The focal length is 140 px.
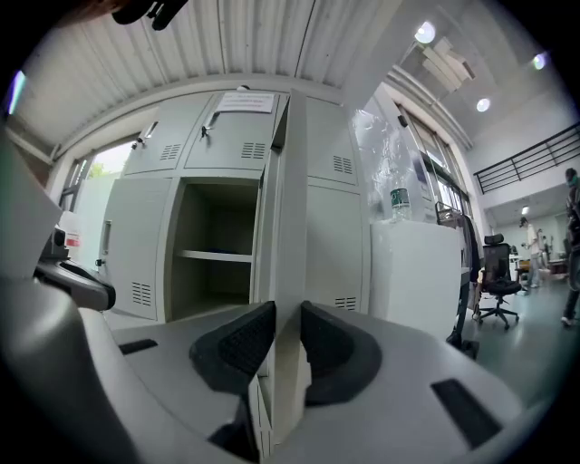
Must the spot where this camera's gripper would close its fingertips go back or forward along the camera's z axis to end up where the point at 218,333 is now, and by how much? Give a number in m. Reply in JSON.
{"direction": "back", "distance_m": 0.056}

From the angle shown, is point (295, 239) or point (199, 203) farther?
point (199, 203)

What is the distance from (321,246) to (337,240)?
0.05 metres

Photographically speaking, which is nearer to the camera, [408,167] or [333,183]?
[333,183]

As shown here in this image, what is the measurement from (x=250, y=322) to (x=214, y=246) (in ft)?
2.26

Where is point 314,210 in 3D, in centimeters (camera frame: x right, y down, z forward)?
(6.5, -6.2, 36.5)

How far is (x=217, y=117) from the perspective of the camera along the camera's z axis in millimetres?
370

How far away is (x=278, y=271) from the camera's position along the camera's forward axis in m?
0.10

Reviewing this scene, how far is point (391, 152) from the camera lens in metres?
0.48

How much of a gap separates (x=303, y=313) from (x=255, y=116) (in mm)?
579

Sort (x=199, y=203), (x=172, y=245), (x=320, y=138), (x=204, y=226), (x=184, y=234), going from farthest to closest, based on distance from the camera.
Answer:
1. (x=204, y=226)
2. (x=199, y=203)
3. (x=320, y=138)
4. (x=184, y=234)
5. (x=172, y=245)

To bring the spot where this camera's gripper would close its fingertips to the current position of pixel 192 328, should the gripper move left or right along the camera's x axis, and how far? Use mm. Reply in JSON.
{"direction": "left", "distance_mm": 38}

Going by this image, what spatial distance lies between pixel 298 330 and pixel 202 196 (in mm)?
543

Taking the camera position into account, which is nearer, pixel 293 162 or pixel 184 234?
pixel 293 162

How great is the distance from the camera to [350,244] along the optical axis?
0.37 meters

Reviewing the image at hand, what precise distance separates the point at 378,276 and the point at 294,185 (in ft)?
1.33

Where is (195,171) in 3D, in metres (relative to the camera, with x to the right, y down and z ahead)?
(-0.274, -0.179, 0.330)

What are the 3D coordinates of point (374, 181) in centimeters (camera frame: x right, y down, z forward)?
(30.2, -18.5, 42.5)

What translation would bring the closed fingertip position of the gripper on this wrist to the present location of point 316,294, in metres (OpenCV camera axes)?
(0.075, 0.102, 0.223)

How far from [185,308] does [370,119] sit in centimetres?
114.3

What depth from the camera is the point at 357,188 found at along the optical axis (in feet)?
1.33

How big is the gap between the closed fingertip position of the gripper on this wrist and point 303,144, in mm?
141

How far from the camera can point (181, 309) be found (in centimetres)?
34.2

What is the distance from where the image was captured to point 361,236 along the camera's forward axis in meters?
0.38

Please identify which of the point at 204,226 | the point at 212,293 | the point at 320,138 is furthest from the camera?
the point at 212,293

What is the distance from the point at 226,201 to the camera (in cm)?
53.1

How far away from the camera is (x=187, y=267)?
0.40 metres
